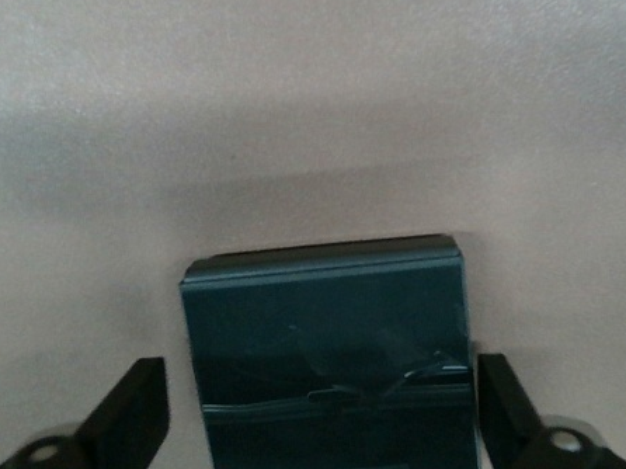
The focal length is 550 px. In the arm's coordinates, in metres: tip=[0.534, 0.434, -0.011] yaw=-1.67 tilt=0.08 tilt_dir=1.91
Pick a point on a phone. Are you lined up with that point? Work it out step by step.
Phone: pixel (327, 371)
Spot straight below the gripper: (322, 367)
Gap right in the image ~ 0.005 m
Gap up in the image ~ 0.014 m
Image right, in the arm's axes = (cos(yaw), sin(yaw)) = (cos(-1.67), sin(-1.67)) = (-0.099, -0.995)
Image up, in the arm's axes = (-sin(yaw), cos(yaw)) = (0.995, -0.099)
Move = gap right * image right + gap up * image up = 0.005 * (-0.099, -0.995) + 0.014 * (0.995, -0.099) = (0.013, -0.006) m
Goal = tip + move = (0.534, 0.434) + (0.013, -0.006) = (0.547, 0.428) m
Length of the move = sqrt(0.013**2 + (-0.006)**2) = 0.014 m
Lined up (within 0.02 m)? 0.014 < 0.02, so yes
